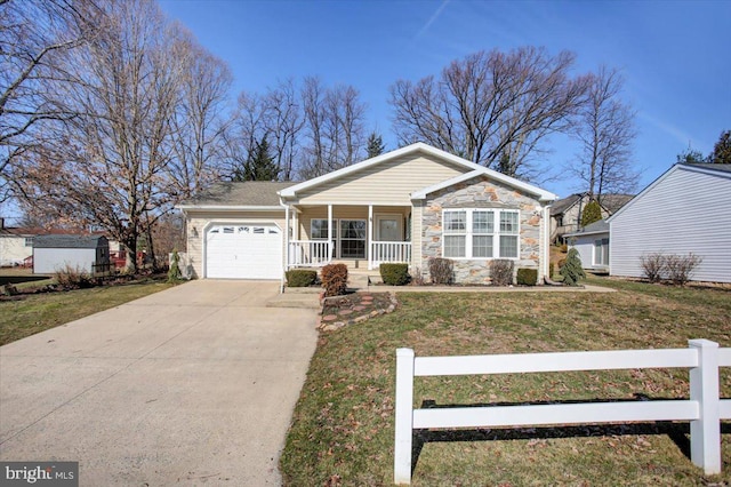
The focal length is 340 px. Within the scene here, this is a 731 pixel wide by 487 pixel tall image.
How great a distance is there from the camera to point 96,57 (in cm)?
1377

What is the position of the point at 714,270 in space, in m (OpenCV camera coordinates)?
(14.14, 1.09, 13.97)

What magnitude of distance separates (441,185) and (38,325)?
1092cm

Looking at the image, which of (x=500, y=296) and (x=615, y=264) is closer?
(x=500, y=296)

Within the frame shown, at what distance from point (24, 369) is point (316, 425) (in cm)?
479

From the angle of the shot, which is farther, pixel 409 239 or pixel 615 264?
pixel 615 264

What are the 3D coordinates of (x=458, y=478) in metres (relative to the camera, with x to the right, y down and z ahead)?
(0.73, 1.83, 2.69)

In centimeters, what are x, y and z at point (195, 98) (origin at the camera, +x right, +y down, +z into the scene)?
(-1164, -991, 2366)

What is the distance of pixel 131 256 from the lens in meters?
16.8

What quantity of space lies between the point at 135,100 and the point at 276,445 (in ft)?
61.0

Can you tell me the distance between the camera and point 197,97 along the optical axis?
23703 millimetres

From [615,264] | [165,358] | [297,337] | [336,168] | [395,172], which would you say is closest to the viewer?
[165,358]

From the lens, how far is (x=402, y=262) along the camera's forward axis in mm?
12461

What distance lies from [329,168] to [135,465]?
30.4 meters

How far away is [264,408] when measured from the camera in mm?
3969

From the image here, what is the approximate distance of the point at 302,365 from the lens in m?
5.27

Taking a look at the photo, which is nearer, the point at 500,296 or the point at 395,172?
the point at 500,296

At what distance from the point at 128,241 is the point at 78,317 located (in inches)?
398

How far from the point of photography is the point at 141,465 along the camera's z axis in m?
2.97

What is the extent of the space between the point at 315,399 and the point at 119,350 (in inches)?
160

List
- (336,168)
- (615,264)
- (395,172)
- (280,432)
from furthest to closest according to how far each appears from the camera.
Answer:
(336,168) > (615,264) > (395,172) > (280,432)

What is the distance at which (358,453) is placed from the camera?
3.05m

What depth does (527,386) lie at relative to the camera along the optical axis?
402 centimetres
